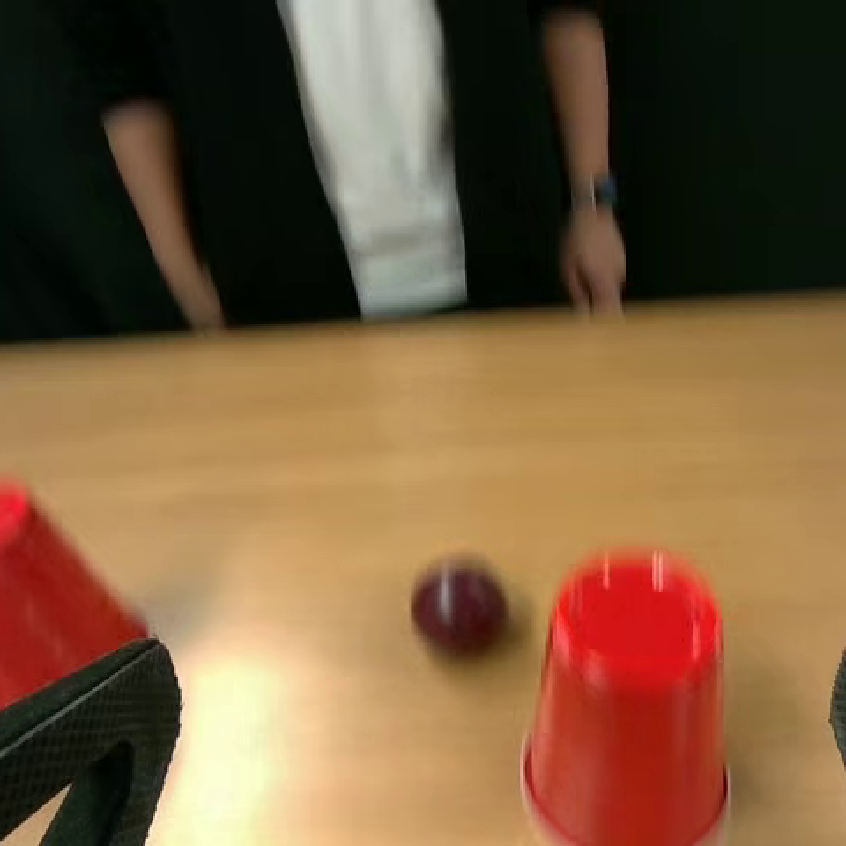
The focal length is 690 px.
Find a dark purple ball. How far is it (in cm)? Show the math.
Position in the image: (460, 608)
Opposite edges: (428, 575), (494, 641)
Size in pixels = √((494 − 428)² + (641 − 575)²) = 93 px
Actual size ≈ 5.0 cm
Depth = focal length × actual size / size in pixels = 690 × 5.0 / 93 = 37.1 cm
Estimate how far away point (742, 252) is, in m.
1.059
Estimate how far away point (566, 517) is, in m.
0.466
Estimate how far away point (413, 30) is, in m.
0.623
